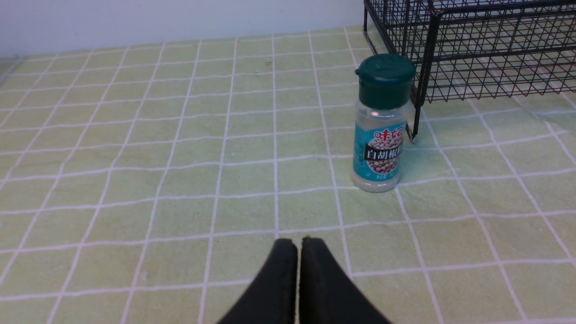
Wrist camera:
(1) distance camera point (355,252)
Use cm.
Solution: It's 27.9cm away.
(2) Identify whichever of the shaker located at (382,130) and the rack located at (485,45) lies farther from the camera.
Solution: The rack lies farther out.
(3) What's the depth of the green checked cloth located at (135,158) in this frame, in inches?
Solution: It's about 14.6in away.
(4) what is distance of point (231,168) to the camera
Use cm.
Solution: Its depth is about 35.2cm.
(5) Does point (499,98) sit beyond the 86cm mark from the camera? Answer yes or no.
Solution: No.
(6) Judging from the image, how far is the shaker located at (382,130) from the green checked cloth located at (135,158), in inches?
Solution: The distance is about 8.8in.
